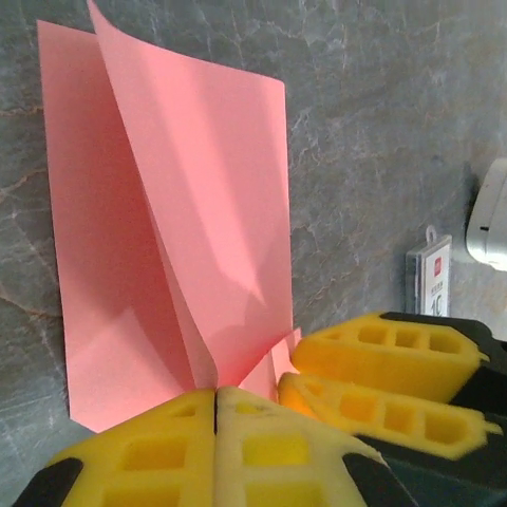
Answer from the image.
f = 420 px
The thin salmon-pink paper sheet at (166, 139) is at a depth of 12.2 centimeters.
Lining the jaws up with the thin salmon-pink paper sheet at (166, 139) requires a translation of 1.8 centimeters to the left and 4.9 centimeters up.
